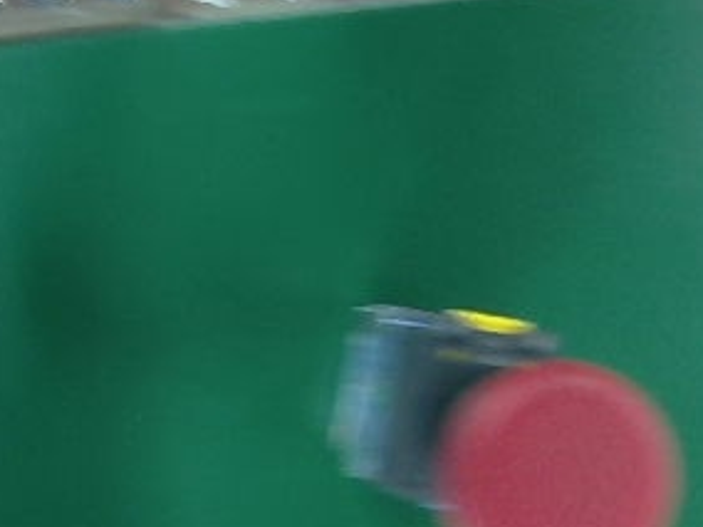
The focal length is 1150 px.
Query: Find the distance between point (53, 411) and the camera. Report lengths in metres.
Result: 0.238
Query: I need the actual distance from point (355, 454) to point (53, 411), not the on-screen one. Report lengths in metres.
Result: 0.067
Query: distance from point (384, 162) to point (285, 481)? Report lengths in metres.
Result: 0.073
Query: How far does point (285, 481) lie from the point of view of this shot? Report lengths in metres.
Result: 0.253
Query: please estimate depth for point (355, 454)
Report lengths in metres.
Result: 0.256
Query: I'm wondering how far point (228, 157) is from point (204, 246). Report lengths in metres.
Result: 0.020
Query: Find the distance between point (288, 305) and the camera. Report lengths in metres.
Result: 0.249
